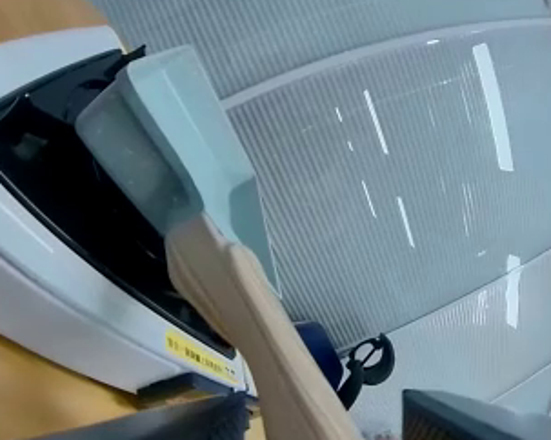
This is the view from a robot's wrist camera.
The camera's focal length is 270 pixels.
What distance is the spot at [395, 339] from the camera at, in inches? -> 41.8
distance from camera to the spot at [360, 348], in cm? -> 92.8
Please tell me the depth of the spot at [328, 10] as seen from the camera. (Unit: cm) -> 78.6
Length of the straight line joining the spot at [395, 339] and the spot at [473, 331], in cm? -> 45.4
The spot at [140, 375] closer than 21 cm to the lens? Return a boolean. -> true
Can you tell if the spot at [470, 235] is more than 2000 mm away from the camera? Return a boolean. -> false
